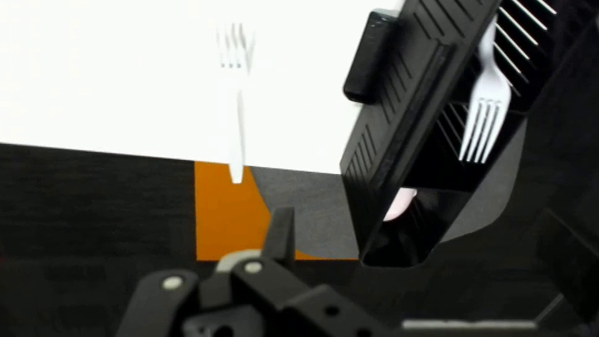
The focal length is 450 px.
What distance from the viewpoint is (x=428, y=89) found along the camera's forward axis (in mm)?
272

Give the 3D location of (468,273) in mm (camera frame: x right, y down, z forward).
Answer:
(708, 441, 1845)

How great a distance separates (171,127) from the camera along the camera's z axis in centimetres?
38.8

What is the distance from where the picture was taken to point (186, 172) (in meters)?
1.339

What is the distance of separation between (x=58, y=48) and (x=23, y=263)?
1.422 metres

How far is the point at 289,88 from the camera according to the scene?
37.2cm

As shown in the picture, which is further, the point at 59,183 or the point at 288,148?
the point at 59,183

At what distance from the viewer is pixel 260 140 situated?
16.00 inches

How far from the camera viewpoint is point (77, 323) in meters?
1.762

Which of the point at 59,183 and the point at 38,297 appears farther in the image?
the point at 38,297

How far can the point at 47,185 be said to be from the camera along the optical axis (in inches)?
51.47

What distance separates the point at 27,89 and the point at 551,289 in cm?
219.7

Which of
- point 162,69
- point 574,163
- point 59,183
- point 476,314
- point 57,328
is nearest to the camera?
point 162,69

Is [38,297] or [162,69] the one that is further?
[38,297]

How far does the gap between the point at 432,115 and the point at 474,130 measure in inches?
1.05

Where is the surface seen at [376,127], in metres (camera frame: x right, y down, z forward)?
(0.060, -0.032, 0.350)

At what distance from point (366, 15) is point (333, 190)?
517 mm

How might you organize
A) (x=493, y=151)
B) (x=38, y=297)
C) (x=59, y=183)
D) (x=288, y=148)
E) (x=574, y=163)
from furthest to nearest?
(x=38, y=297) → (x=574, y=163) → (x=59, y=183) → (x=288, y=148) → (x=493, y=151)

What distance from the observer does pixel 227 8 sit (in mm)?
325

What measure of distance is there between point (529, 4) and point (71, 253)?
1.546m

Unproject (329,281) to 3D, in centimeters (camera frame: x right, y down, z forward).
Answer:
(11.9, 44.3, 176.6)

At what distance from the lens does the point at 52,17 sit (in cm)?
32.0
